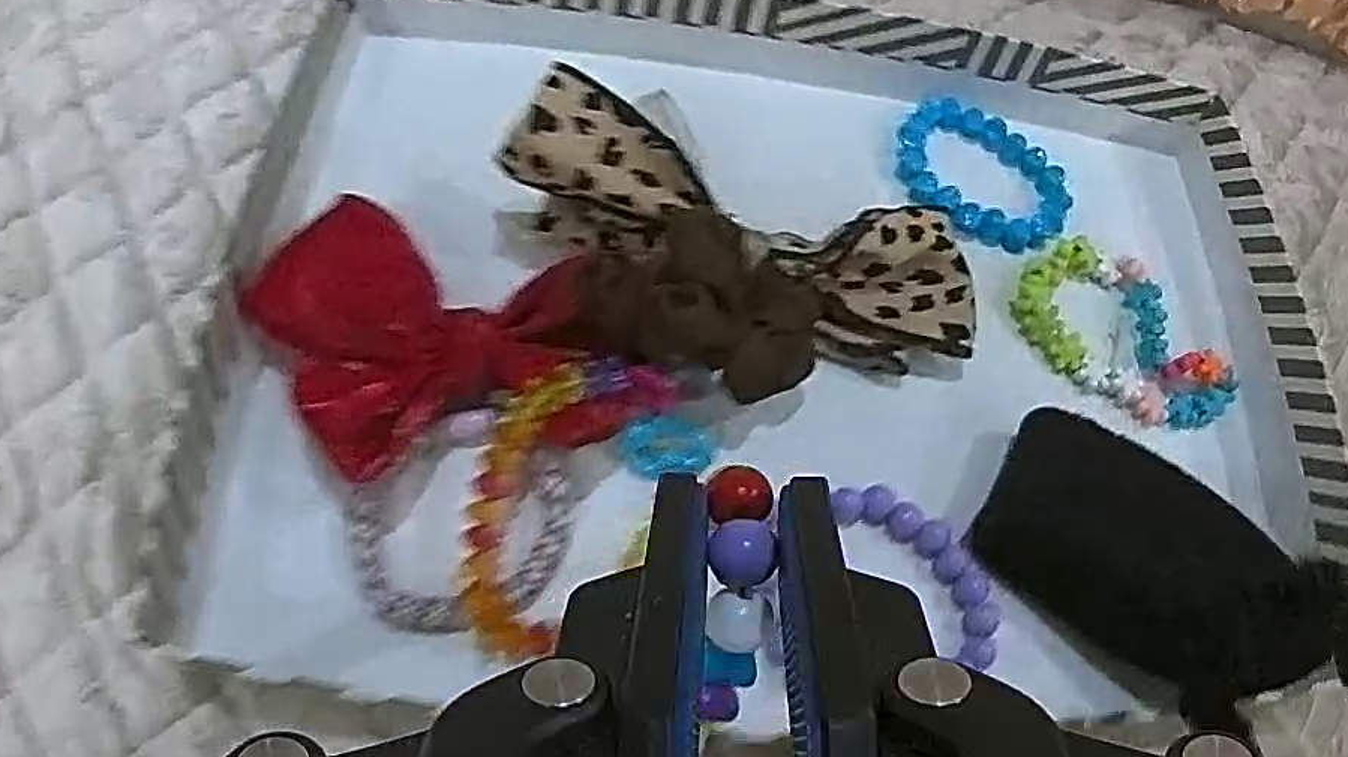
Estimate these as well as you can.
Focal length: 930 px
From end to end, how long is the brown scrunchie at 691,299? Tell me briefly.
0.061 meters end to end.
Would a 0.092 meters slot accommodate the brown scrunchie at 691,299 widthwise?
Yes
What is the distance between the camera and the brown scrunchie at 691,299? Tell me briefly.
0.224 meters, roughly.
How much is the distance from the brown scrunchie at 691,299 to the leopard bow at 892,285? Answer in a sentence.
It comes to 0.072 meters.
